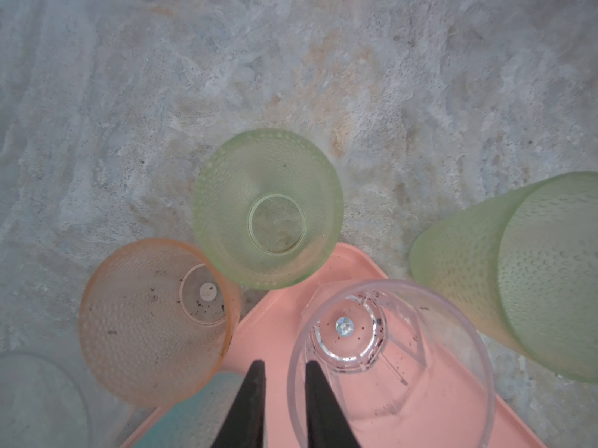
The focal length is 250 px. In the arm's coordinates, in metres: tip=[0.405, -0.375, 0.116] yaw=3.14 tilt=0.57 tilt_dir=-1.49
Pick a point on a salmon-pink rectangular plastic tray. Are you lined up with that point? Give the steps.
Salmon-pink rectangular plastic tray: at (264, 336)
Where the gripper would land: (291, 314)
Error right in the picture ≈ -0.021 m
Error up in the picture ≈ -0.016 m
Picture right, in the arm's axes = (cos(yaw), sin(yaw)) = (cos(3.14), sin(3.14)) = (-1.000, 0.002)
Picture up, in the arm's axes = (-sin(yaw), cos(yaw)) = (-0.002, -1.000)
Move = error right × picture right + error up × picture up = -0.021 × (-1.000, 0.002) + (-0.016) × (-0.002, -1.000) = (0.021, 0.016) m
New position = tip + move = (0.405, -0.375) + (0.021, 0.016) = (0.426, -0.359) m
Distance to move = √(0.021² + 0.016²) = 0.026 m
Lined up (within 0.02 m)? 0.026 ≥ 0.02, so no
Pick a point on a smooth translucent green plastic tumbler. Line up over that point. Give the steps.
Smooth translucent green plastic tumbler: at (538, 260)
Where the gripper would land: (291, 314)
Error right in the picture ≈ 0.099 m
Error up in the picture ≈ 0.039 m
Picture right, in the arm's axes = (cos(yaw), sin(yaw)) = (cos(3.14), sin(3.14)) = (-1.000, 0.002)
Picture up, in the arm's axes = (-sin(yaw), cos(yaw)) = (-0.002, -1.000)
Move = error right × picture right + error up × picture up = 0.099 × (-1.000, 0.002) + 0.039 × (-0.002, -1.000) = (-0.099, -0.039) m
New position = tip + move = (0.405, -0.375) + (-0.099, -0.039) = (0.306, -0.414) m
Distance to move = √((-0.099)² + (-0.039)²) = 0.106 m
Lined up already (within 0.02 m)? 0.106 ≥ 0.02, so no
